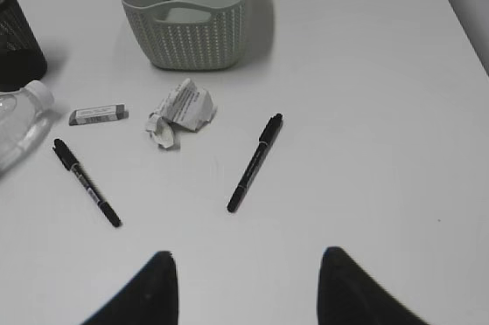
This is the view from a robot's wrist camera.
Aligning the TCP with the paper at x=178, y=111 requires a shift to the left.
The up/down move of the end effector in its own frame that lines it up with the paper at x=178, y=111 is 3.7 cm down.
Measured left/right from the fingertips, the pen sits 1.2 cm to the right.
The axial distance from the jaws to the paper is 36.1 cm.
